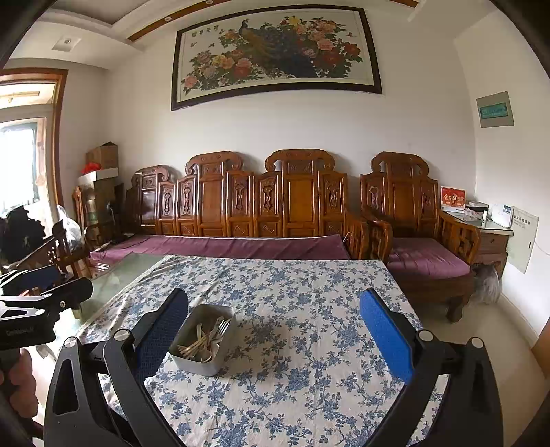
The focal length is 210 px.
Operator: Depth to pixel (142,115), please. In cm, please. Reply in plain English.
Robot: Pixel (142,115) appears at a camera distance of 160.9 cm.
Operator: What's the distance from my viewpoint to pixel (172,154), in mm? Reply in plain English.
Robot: The estimated depth of pixel (172,154) from the camera is 1684 mm.
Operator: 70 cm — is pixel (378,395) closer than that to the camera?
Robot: Yes.
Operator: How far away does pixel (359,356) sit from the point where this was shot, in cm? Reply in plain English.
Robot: Pixel (359,356) sits 41.3 cm from the camera.
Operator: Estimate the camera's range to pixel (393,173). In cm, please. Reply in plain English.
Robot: Relative to the camera, pixel (393,173) sits at a depth of 138.5 cm.
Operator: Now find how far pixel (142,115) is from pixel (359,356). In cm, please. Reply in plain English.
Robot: The real-world distance between pixel (359,356) and pixel (142,115) is approximately 244.9 cm.
